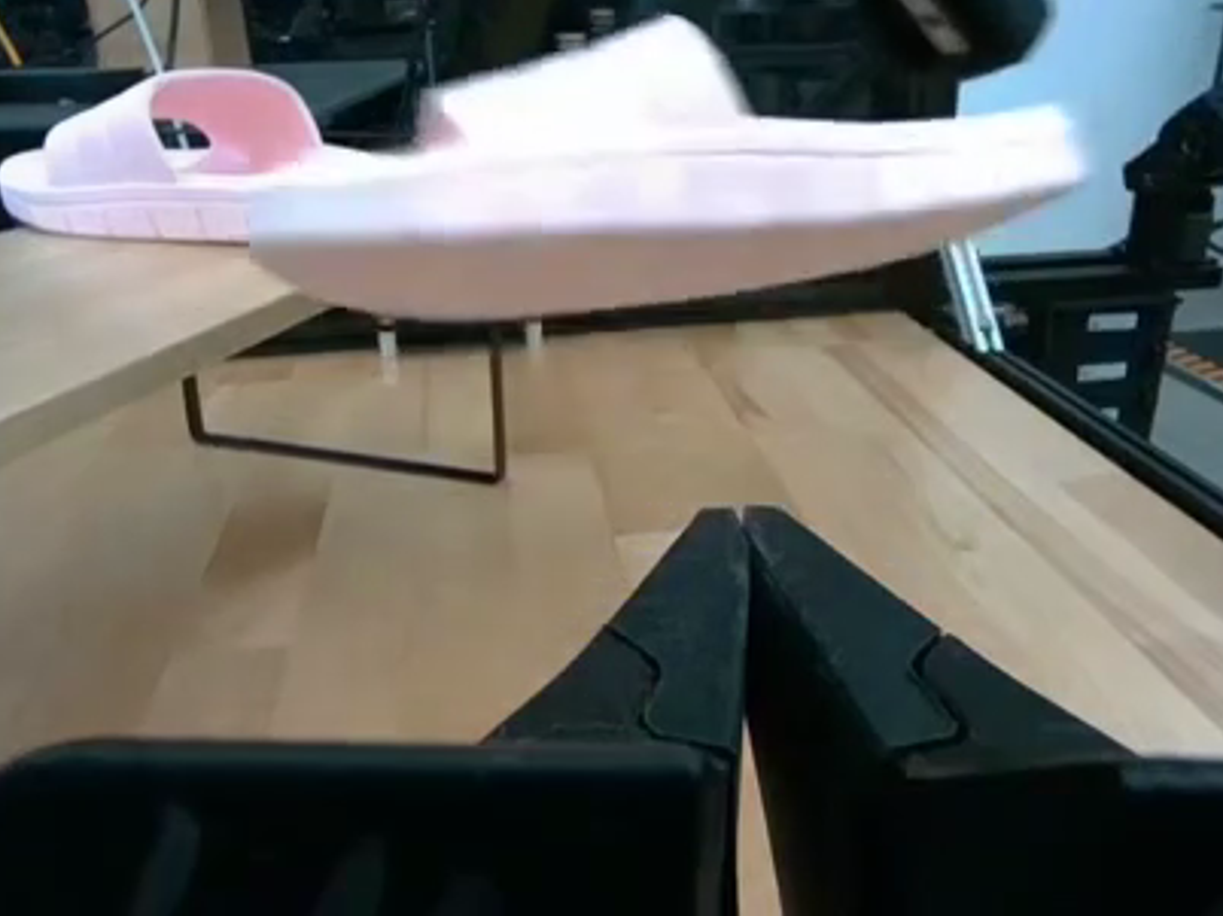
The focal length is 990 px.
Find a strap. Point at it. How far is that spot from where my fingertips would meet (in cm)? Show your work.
Where the fingertips would meet: at (739, 549), depth ≈ 11.0 cm
Strap: at (244, 108), depth ≈ 44.5 cm
Forward = object depth − fingertip depth = 44.5 − 11.0 = 33.5 cm
Right of the fingertips ≈ -19.3 cm
Down from the fingertips ≈ -14.1 cm
Total distance = √(forward² + right² + down²) = √(33.5² + (-19.3)² + (-14.1)²) = 41.2 cm
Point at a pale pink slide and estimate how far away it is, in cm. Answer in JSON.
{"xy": [628, 202], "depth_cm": 22.6}
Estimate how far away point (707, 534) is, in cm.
9.6
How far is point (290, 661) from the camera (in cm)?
39.0
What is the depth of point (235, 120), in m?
0.443
